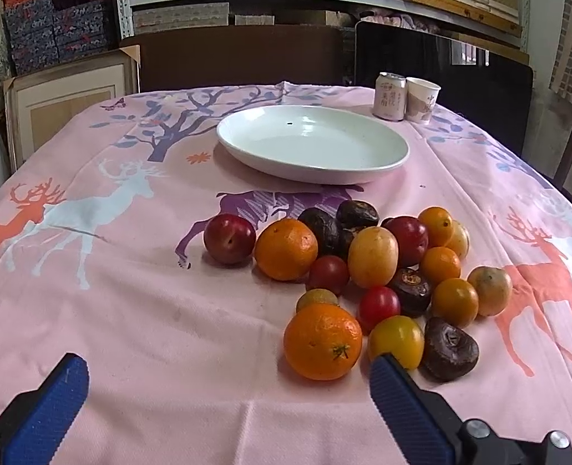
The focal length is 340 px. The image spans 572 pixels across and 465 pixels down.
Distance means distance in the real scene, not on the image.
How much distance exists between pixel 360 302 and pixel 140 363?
5.87 inches

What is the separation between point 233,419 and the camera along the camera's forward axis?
0.500ft

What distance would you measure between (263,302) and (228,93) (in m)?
0.59

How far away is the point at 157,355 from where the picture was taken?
0.630 feet

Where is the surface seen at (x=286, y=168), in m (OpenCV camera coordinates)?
(0.001, -0.065, 0.345)

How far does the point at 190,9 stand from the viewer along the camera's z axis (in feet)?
3.71

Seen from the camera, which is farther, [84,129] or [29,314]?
[84,129]

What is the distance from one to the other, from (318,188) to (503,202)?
26.0cm

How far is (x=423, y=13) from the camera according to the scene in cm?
120.0

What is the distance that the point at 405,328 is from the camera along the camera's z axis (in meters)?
0.19

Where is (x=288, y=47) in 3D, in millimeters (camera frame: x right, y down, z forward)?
(35, -736, 1221)

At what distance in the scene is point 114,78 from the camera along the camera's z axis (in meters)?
1.12

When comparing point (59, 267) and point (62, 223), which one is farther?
point (62, 223)

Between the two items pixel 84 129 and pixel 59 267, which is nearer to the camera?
pixel 59 267

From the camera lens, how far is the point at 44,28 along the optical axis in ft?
3.39

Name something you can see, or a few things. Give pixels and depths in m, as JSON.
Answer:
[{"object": "empty white plate", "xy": [311, 143], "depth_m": 0.474}, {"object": "pink deer-print tablecloth", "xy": [150, 318], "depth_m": 0.214}]

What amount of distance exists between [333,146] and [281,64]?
37.70 inches

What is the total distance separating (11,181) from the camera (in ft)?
1.19
